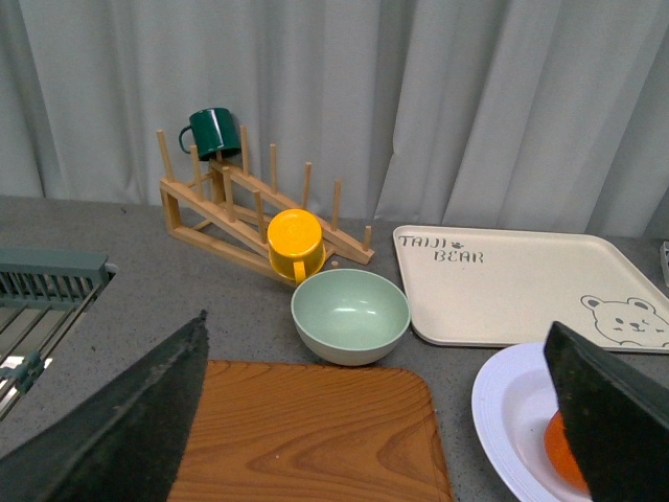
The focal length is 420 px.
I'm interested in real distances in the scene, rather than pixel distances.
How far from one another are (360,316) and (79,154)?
568mm

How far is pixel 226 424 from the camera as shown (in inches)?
15.50

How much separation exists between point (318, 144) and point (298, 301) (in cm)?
31.5

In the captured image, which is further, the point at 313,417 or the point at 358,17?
the point at 358,17

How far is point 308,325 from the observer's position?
49.2cm

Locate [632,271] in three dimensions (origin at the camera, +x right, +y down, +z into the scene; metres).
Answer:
(0.485, 0.022, 0.670)

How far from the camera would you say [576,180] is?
2.316ft

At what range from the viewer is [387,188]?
0.729 metres

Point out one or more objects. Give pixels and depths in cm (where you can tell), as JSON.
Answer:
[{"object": "plate", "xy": [507, 409], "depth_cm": 41.8}, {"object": "orange", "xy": [559, 455]}]

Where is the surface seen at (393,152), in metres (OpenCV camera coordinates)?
(0.098, -0.173, 0.686)

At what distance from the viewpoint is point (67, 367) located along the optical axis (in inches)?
17.93

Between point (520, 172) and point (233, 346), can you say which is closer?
point (233, 346)

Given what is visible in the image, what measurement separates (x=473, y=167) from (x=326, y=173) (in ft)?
0.804

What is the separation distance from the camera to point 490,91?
24.35 inches

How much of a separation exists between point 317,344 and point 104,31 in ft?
1.880

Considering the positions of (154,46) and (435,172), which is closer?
(154,46)

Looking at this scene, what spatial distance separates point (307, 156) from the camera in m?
0.706

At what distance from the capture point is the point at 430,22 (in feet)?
1.882
